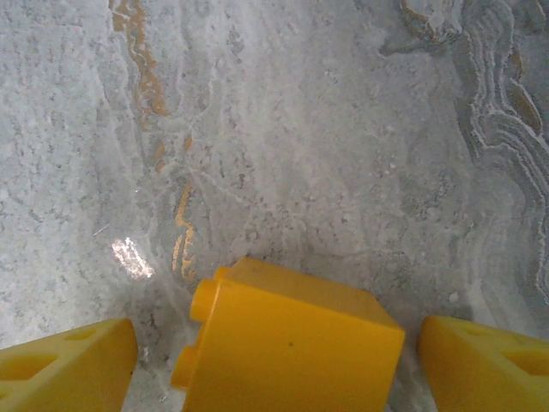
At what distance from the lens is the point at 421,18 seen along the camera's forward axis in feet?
0.312

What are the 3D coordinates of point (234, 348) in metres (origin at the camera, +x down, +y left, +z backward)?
(0.028, 0.008, -0.066)

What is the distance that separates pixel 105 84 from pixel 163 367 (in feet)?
0.284

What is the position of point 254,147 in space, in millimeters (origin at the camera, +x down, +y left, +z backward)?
(-17, 6, -98)

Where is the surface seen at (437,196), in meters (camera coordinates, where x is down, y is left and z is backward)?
(-0.003, -0.046, -0.095)

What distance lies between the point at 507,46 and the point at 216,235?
9.9 centimetres

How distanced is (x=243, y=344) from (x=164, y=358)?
0.046 meters

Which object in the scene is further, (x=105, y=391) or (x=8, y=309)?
(x=8, y=309)

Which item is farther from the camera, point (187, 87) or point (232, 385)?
point (187, 87)

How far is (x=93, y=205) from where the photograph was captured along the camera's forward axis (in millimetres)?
100

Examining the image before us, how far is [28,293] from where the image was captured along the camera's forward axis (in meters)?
0.101

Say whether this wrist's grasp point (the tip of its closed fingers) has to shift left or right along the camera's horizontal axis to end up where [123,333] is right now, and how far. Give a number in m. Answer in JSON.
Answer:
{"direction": "left", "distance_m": 0.041}

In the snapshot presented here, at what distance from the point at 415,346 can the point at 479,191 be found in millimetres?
47

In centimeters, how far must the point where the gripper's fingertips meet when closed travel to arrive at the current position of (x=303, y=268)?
1.9

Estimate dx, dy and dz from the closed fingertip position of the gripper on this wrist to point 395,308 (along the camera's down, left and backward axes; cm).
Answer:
(-0.6, -3.3, -0.2)

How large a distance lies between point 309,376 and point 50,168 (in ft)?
0.311

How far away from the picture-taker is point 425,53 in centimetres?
9.5

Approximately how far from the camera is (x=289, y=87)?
0.319 ft

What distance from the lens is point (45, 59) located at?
0.102m

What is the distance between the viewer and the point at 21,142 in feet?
0.334

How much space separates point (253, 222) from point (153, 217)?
0.030 m

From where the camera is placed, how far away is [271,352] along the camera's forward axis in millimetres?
66

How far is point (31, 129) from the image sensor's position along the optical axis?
10.2cm
